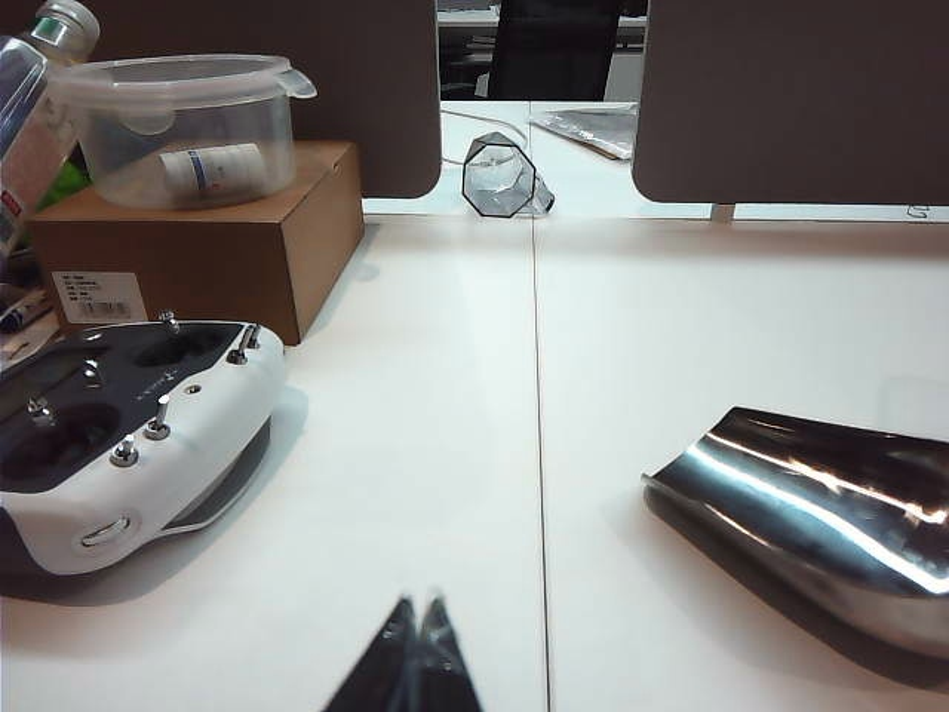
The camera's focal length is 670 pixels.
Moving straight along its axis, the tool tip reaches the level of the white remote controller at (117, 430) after 0.082 m.
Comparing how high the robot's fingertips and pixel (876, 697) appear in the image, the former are higher.
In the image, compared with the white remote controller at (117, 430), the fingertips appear lower.
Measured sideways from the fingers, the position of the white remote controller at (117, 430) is 0.143 m to the left.
